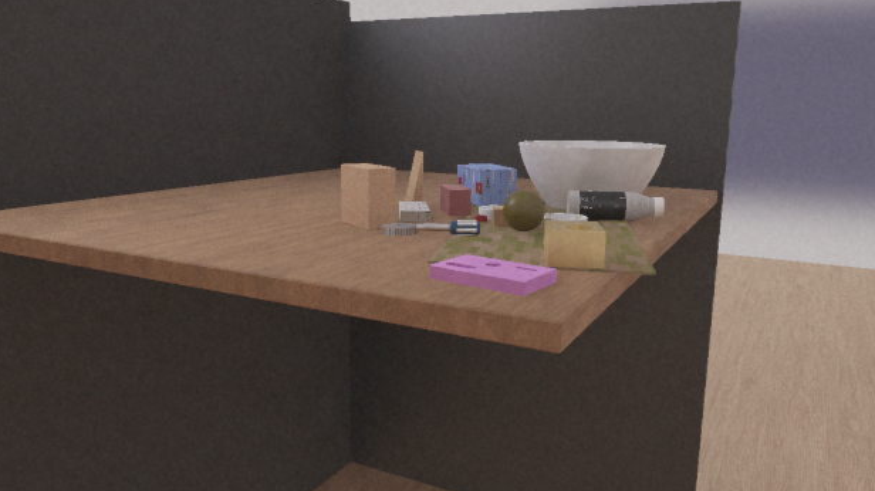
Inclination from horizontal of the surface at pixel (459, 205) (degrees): 90°
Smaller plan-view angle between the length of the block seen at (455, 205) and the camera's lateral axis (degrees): 79°
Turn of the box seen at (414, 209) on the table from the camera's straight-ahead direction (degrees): 5°
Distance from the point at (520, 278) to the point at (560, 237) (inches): 4 inches
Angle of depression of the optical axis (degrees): 11°
